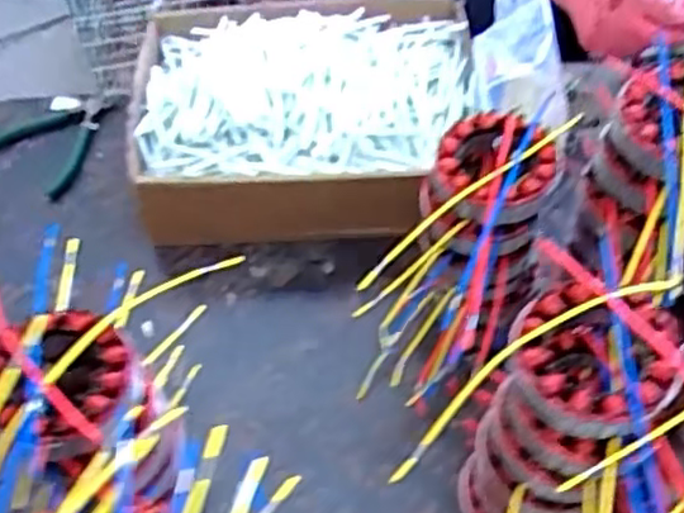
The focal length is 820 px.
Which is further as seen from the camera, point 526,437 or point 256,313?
point 256,313

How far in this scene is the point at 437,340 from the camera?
24.76 inches

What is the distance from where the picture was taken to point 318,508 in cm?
61.9

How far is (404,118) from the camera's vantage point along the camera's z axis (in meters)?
0.783

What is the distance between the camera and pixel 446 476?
0.627m

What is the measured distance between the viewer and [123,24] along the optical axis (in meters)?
1.510

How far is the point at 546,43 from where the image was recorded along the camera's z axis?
28.46 inches

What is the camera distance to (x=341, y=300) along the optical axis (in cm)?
74.6

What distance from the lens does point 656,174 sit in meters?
0.548

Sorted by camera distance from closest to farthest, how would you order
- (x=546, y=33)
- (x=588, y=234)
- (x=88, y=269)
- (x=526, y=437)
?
(x=526, y=437)
(x=588, y=234)
(x=546, y=33)
(x=88, y=269)

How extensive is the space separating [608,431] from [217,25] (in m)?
0.589

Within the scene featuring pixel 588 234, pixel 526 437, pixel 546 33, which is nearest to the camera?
pixel 526 437

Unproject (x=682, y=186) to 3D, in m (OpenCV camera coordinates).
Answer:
(0.217, -0.043, 0.538)

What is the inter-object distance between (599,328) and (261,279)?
14.24 inches

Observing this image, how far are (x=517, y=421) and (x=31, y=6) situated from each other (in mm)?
1912

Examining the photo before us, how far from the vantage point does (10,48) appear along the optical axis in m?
2.057

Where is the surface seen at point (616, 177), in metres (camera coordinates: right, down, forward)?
(0.186, -0.052, 0.571)

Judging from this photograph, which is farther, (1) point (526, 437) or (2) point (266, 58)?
(2) point (266, 58)

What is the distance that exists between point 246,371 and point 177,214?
6.59 inches

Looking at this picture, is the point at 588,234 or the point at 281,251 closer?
the point at 588,234

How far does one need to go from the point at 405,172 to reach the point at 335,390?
19.7cm

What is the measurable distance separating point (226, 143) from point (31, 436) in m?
0.400

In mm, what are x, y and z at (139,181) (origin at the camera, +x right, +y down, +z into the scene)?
(-177, -64, 728)
